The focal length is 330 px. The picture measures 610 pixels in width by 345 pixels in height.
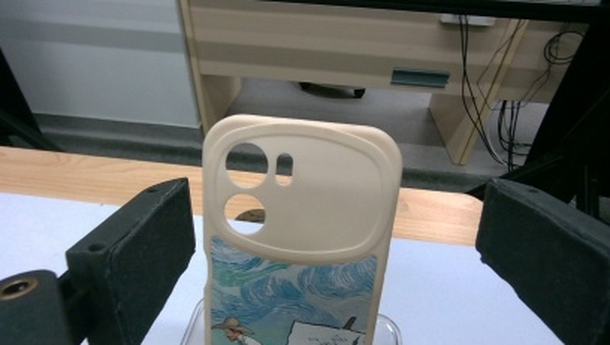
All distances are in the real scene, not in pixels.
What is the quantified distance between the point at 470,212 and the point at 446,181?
112.7 centimetres

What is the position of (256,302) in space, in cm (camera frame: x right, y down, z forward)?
(-2.2, 5.9, 14.8)

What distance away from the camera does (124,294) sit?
64 mm

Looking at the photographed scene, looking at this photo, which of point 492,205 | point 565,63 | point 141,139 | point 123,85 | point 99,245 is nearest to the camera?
point 99,245

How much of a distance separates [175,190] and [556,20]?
1042mm

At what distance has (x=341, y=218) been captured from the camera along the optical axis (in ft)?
0.44

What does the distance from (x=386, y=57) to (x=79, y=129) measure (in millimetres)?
1436

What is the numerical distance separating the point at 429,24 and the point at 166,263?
4.133ft

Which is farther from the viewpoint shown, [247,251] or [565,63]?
[565,63]

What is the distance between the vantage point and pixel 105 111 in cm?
146.9

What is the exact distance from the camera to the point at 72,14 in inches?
47.94

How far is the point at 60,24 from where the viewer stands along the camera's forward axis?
1.25 metres

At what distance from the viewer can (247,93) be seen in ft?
6.43

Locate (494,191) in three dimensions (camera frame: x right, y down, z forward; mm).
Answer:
(51, 5, 86)

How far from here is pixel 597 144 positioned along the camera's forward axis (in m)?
0.92

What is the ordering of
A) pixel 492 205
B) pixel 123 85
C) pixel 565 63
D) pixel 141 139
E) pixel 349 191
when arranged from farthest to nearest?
pixel 141 139 → pixel 123 85 → pixel 565 63 → pixel 349 191 → pixel 492 205

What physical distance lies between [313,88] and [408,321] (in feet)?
6.31

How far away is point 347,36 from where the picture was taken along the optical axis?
118.3cm

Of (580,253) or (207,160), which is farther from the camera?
(207,160)

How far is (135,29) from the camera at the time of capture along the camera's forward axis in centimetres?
122.9

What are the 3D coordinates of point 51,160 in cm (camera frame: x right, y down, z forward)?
(-31.2, -1.5, 39.8)

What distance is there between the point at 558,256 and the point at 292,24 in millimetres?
1247
